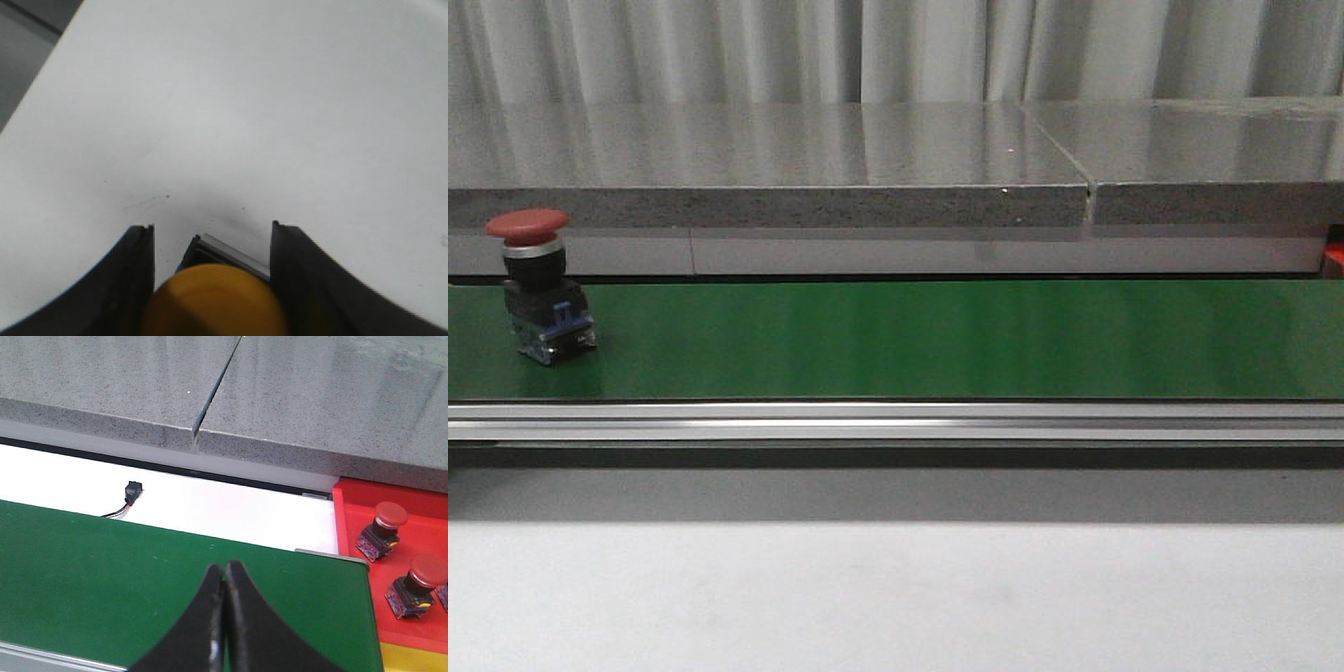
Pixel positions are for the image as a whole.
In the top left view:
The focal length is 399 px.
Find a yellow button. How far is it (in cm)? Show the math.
Position in the image: (215, 318)
Endpoints: (144, 319), (284, 319)
Apparent span = 284 - 144 = 140 px
Real span: about 3.6 cm
Depth = focal length * real span / apparent span = 399 * 3.6 / 140 = 10.3 cm
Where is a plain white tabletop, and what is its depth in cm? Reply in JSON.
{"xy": [276, 107], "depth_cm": 21.6}
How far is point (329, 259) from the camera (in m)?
0.101
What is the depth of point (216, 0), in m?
0.219
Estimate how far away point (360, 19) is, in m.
0.223
